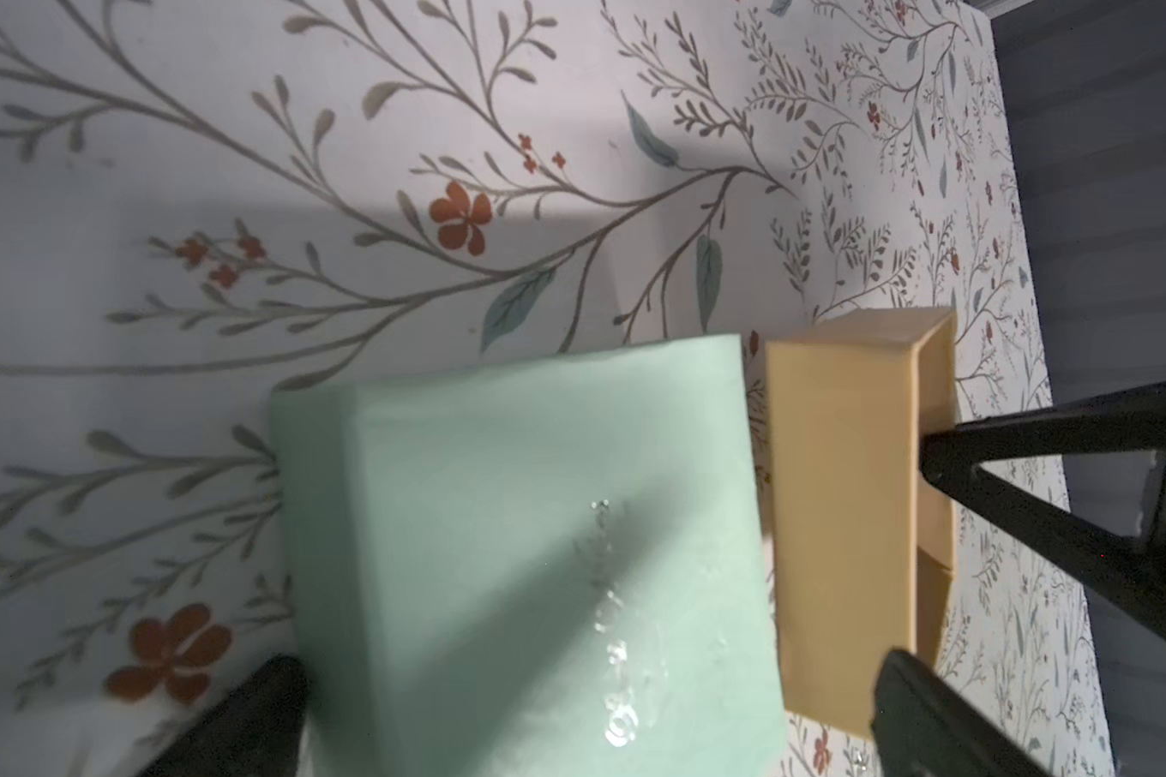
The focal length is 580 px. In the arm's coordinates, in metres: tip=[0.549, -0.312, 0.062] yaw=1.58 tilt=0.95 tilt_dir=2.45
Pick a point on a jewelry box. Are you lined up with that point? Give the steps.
Jewelry box: pixel (520, 517)
Spot straight below the gripper: (585, 682)
Error right in the picture: about -0.014 m
Error up in the picture: about 0.025 m
Picture right, in the arm's axes = (cos(yaw), sin(yaw)) = (cos(1.58), sin(1.58)) = (-0.009, 1.000)
Picture up, in the arm's axes = (-sin(yaw), cos(yaw)) = (-1.000, -0.009)
Move = error right * picture right + error up * picture up = -0.014 * (-0.009, 1.000) + 0.025 * (-1.000, -0.009) = (-0.025, -0.014) m
Goal = tip + move = (0.549, -0.312) + (-0.025, -0.014) = (0.524, -0.326) m
Length of the move = sqrt((-0.025)^2 + (-0.014)^2) = 0.029 m
Lined up (within 0.02 m)? 0.029 >= 0.02, so no
